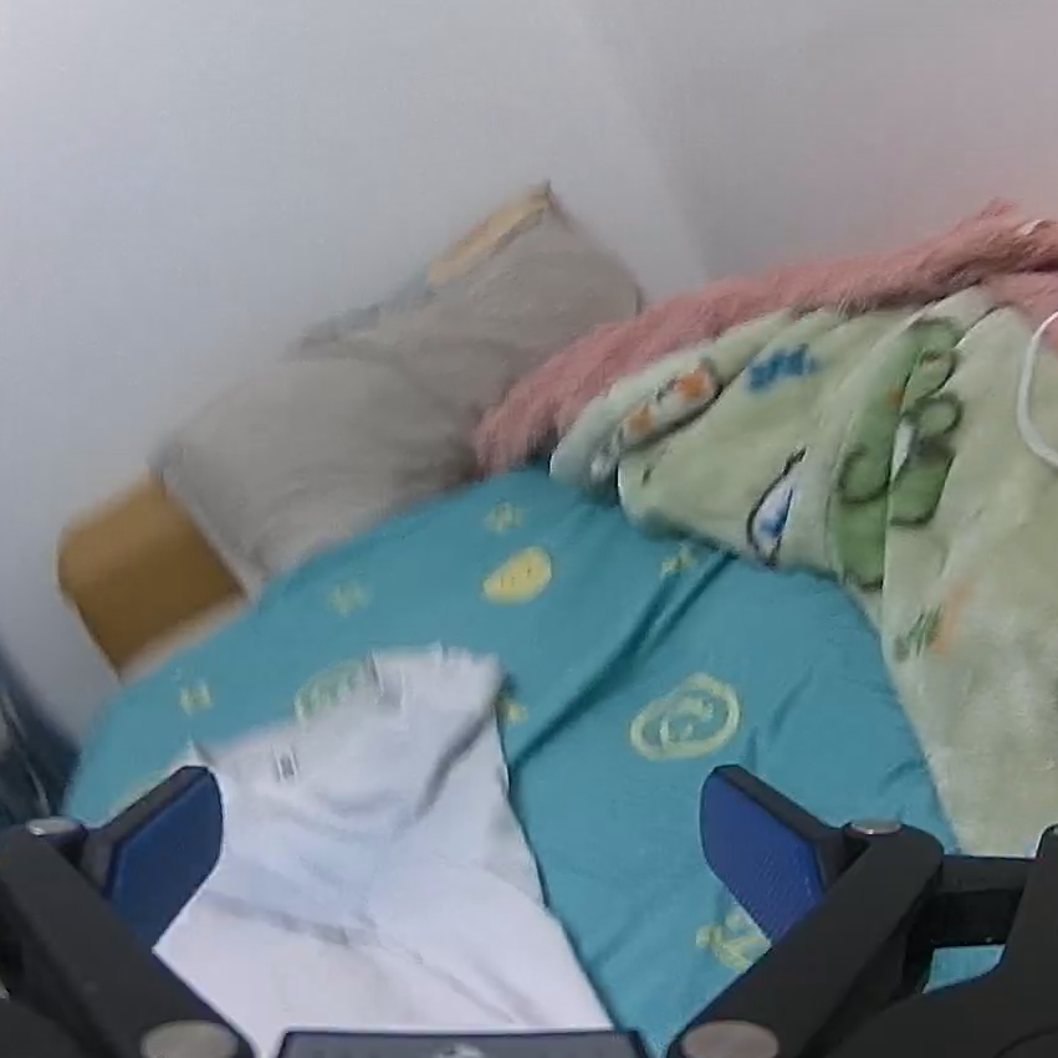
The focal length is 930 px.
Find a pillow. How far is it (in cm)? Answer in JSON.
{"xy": [347, 432], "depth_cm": 116.5}
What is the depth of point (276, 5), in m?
1.203
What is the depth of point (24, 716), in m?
1.336
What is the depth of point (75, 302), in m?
1.271
